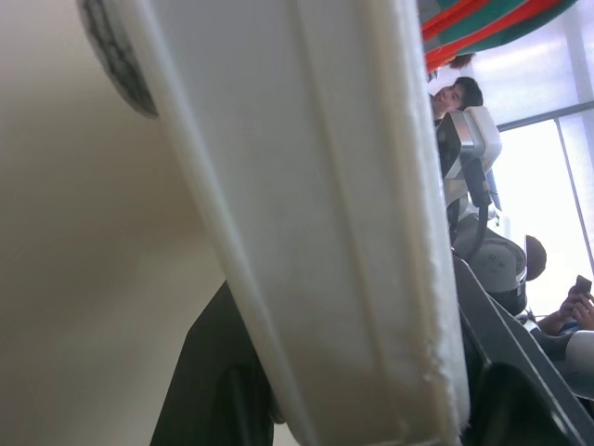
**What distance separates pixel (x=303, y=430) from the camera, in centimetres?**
Approximately 6.0 centimetres.

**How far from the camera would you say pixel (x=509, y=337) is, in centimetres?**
Roughly 6.3 centimetres from the viewpoint.

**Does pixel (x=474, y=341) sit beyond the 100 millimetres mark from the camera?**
No

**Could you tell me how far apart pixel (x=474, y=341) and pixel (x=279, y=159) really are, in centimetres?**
About 4.6 centimetres.

